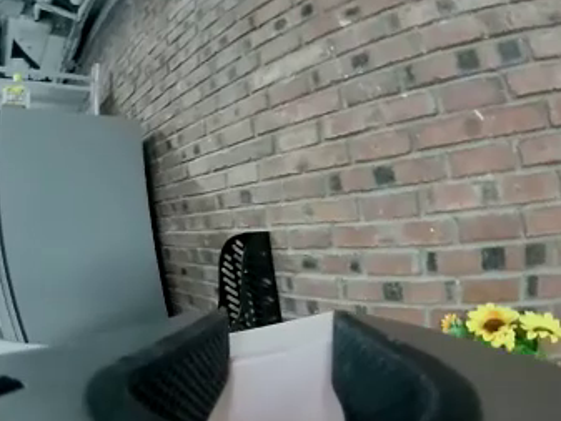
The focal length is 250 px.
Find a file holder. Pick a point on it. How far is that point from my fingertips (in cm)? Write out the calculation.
Where the fingertips would meet: at (264, 310), depth ≈ 10.7 cm
File holder: at (250, 277), depth ≈ 63.0 cm
Ahead = object depth − fingertip depth = 63.0 − 10.7 = 52.3 cm
Right of the fingertips ≈ -7.0 cm
Down from the fingertips ≈ 16.8 cm
Straight-line distance = √(ahead² + right² + down²) = √(52.3² + (-7.0)² + 16.8²) = 55.4 cm
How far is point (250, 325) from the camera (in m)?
0.604
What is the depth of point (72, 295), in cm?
59.4
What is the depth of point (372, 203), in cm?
48.1
